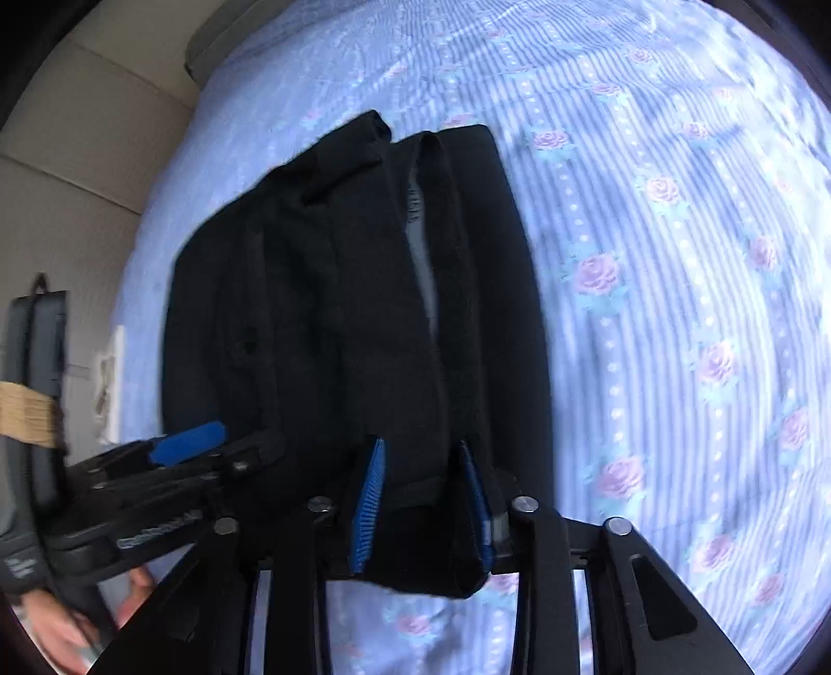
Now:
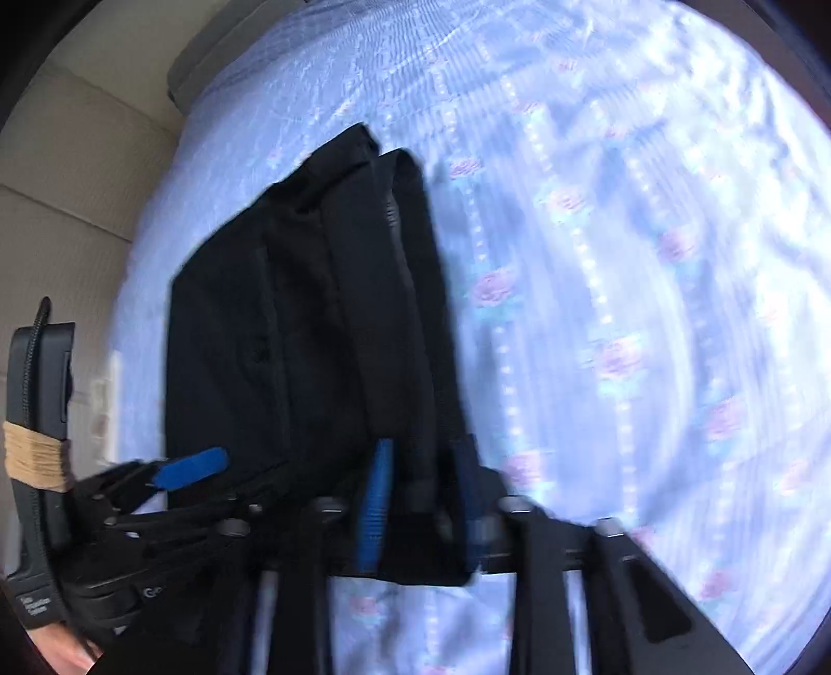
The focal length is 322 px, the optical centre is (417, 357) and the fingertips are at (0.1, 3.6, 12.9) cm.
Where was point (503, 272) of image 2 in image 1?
[607, 257]
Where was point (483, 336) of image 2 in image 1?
[587, 328]
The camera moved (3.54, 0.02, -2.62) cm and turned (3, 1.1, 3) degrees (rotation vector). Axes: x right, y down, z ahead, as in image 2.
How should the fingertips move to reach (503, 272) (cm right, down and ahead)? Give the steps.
In image 1: (607, 257)
Lens distortion: too large to triangulate
Depth by eye ≈ 14.5 cm
Right of the camera ≈ 4.1 cm
Down from the camera ≈ -4.0 cm
From the fingertips = (right, down, depth) - fingertips = (4.1, -4.0, 14.5) - (0.1, 3.6, 12.9) = (4.0, -7.6, 1.6) cm
Between the fingers? no
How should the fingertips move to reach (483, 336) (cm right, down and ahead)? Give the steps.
In image 1: (587, 328)
Lens distortion: too large to triangulate
Depth by eye ≈ 14.4 cm
Right of the camera = (x - centre x) * depth / focal length = (483 - 417) * 14.4 / 322 = 3.0 cm
Down from the camera = (y - centre y) * depth / focal length = (336 - 357) * 14.4 / 322 = -0.9 cm
From the fingertips = (right, down, depth) - fingertips = (3.0, -0.9, 14.4) - (0.1, 3.6, 12.9) = (2.9, -4.5, 1.5) cm
Between the fingers? no
